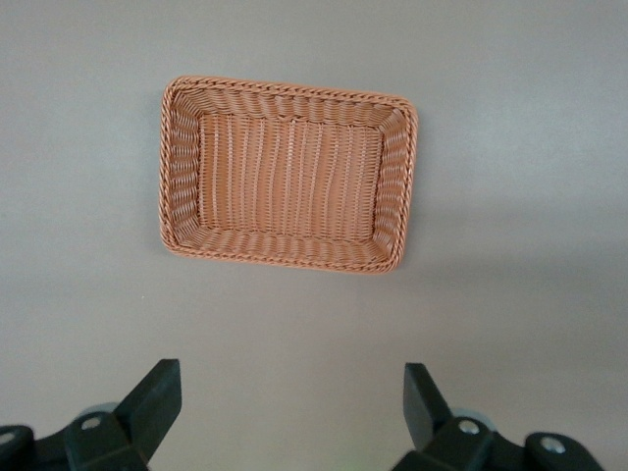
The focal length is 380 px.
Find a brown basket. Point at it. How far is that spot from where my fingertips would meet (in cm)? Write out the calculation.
Where the fingertips would meet: pixel (293, 383), depth ≈ 16.4 cm
Brown basket: pixel (285, 174), depth ≈ 57.3 cm
Ahead = object depth − fingertip depth = 57.3 − 16.4 = 40.9 cm
Right of the fingertips ≈ -3.8 cm
Down from the fingertips ≈ -16.1 cm
Distance = √(ahead² + right² + down²) = √(40.9² + (-3.8)² + (-16.1)²) = 44.1 cm
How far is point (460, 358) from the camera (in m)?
0.63
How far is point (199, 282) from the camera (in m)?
0.61
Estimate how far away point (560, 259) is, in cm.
60.4
